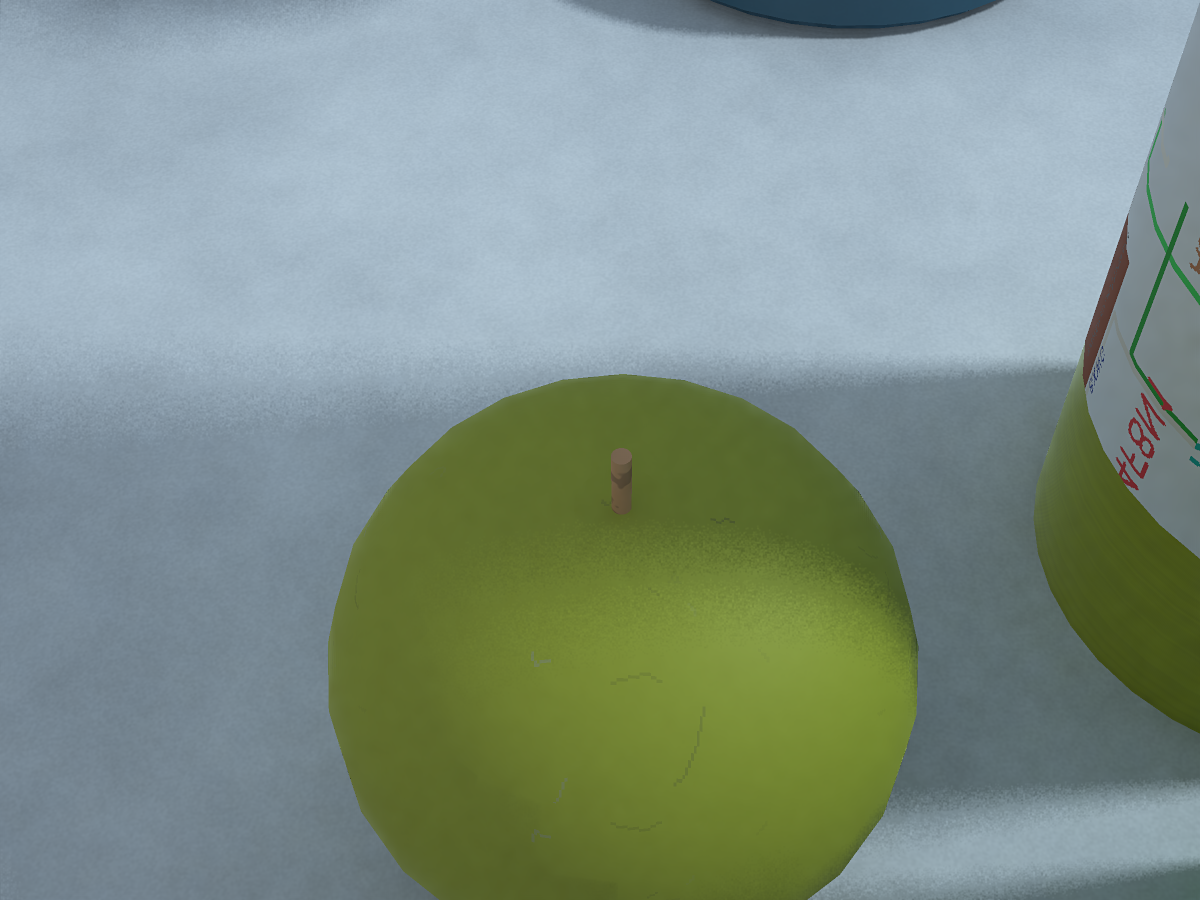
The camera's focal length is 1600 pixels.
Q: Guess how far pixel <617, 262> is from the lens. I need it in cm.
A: 33.1 cm.
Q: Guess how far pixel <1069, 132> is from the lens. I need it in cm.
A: 35.4 cm.
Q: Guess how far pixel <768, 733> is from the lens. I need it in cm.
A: 19.2 cm.
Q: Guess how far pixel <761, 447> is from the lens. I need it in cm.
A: 21.1 cm.
